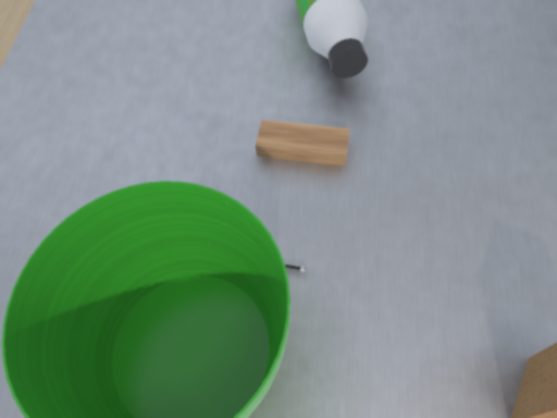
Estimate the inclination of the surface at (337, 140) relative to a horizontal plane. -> 0°
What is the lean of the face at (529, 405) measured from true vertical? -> 0°
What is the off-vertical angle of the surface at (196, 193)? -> 3°
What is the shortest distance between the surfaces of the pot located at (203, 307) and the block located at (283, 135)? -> 99 millimetres
